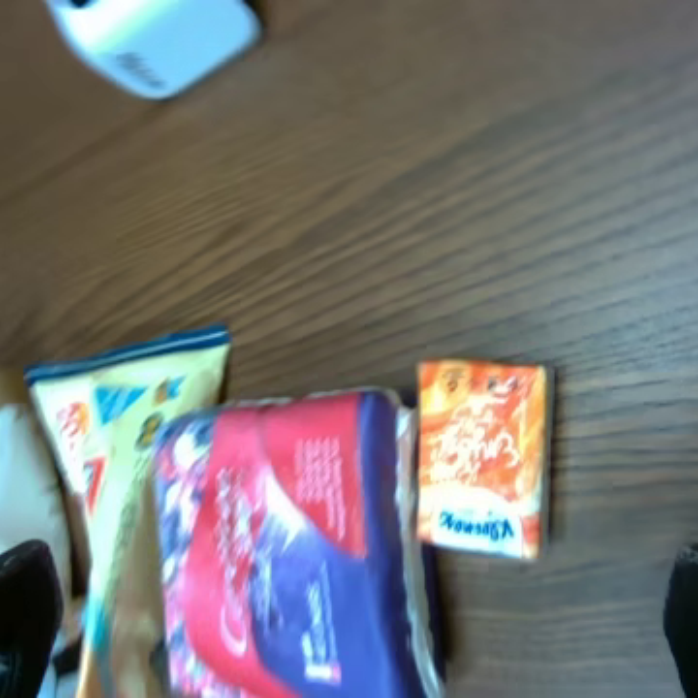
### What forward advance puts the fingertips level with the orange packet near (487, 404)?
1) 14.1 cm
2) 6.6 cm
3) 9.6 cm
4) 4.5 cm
1)

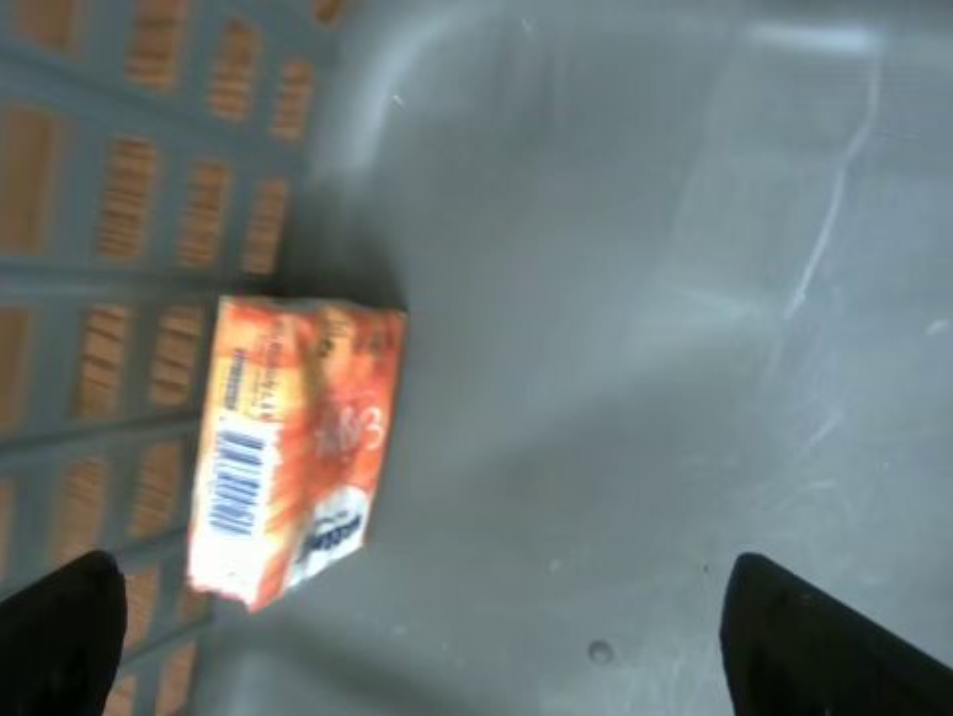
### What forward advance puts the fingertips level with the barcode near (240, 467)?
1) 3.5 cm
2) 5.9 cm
2)

